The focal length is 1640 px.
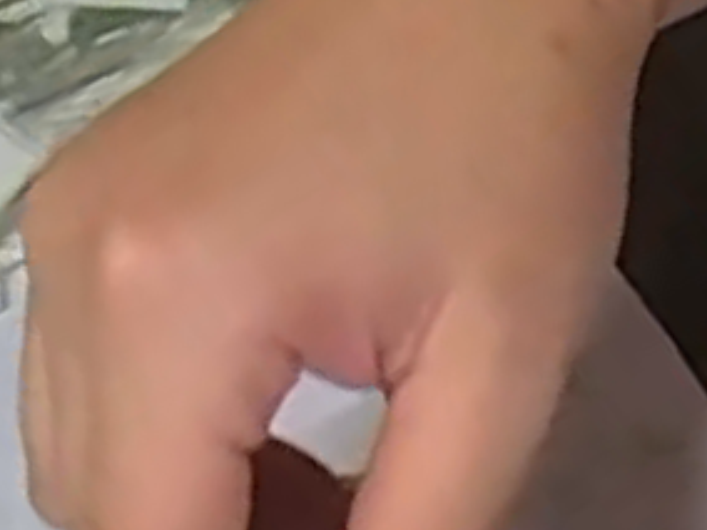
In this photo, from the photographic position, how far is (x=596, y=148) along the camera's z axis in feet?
0.752

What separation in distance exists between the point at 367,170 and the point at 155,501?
1.96 inches

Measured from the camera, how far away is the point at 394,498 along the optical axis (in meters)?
0.220

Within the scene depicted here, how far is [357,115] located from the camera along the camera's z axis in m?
0.214

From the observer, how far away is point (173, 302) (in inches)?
8.04

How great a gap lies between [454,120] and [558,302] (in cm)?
3.0

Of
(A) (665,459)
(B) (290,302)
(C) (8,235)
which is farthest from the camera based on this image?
(C) (8,235)

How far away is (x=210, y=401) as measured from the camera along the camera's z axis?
208 mm

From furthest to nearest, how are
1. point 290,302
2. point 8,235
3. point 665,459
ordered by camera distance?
point 8,235 → point 665,459 → point 290,302

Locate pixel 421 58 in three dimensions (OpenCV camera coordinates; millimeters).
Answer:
(9, -27, 218)

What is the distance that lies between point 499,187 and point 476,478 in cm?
3.9

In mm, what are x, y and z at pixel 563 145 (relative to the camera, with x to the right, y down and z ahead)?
(29, -16, 224)

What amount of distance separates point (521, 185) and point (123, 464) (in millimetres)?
63

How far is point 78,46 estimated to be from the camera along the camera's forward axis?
46.5 cm

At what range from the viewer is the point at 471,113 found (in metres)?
0.217

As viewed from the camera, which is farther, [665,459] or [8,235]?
[8,235]

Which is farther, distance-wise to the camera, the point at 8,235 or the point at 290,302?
the point at 8,235

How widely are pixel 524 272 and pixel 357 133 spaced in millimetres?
30

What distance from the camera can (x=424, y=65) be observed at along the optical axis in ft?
0.714

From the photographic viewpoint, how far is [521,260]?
8.67 inches

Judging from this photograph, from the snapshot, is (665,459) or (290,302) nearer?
(290,302)

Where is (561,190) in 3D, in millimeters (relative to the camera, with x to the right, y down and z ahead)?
(28, -10, 224)
